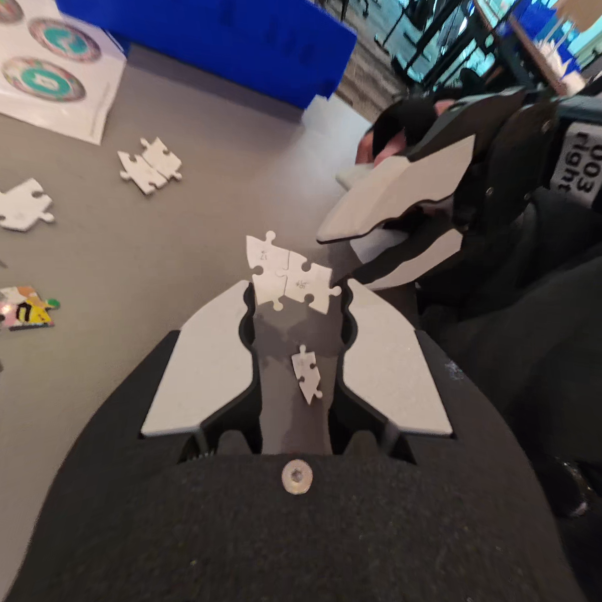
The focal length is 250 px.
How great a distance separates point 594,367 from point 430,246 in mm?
171

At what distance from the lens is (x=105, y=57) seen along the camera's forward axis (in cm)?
22.9

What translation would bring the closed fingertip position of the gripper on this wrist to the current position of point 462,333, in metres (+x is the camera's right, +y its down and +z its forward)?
(0.187, 0.047, 0.148)

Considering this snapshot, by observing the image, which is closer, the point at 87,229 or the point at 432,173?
the point at 432,173

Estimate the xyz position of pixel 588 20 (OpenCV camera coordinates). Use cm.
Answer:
(167.8, -163.4, 147.1)

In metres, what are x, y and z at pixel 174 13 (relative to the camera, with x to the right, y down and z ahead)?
(-0.119, -0.269, 0.237)

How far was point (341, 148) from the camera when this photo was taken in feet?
1.236

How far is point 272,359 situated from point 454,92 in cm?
24.4

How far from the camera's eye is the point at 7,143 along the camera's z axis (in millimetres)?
168

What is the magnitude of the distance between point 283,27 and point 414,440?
38.0 cm

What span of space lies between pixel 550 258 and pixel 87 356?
1.367 ft

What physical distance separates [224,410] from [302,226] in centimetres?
24.2

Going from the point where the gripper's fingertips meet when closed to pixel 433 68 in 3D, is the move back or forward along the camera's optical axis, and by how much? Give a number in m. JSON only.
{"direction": "forward", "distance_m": 2.591}

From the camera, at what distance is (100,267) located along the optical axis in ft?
0.556

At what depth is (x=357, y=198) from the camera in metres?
0.126

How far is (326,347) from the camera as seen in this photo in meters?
0.238

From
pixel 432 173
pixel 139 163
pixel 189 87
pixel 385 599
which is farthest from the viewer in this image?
pixel 189 87

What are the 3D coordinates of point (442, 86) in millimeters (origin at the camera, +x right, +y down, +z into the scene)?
(102, -154, 182)

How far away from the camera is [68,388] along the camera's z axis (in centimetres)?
14.1

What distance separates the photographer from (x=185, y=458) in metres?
0.058

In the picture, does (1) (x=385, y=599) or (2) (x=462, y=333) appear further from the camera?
(2) (x=462, y=333)

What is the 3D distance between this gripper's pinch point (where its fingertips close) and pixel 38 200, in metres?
0.178

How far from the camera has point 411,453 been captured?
5.7cm

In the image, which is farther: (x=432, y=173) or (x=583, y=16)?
(x=583, y=16)

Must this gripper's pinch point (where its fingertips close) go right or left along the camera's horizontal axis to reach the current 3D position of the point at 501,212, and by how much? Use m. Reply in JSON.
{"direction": "right", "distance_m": 0.130}

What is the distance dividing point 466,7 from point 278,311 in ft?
12.333

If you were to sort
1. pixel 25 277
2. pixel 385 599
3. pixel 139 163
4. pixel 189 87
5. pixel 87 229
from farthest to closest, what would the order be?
1. pixel 189 87
2. pixel 139 163
3. pixel 87 229
4. pixel 25 277
5. pixel 385 599
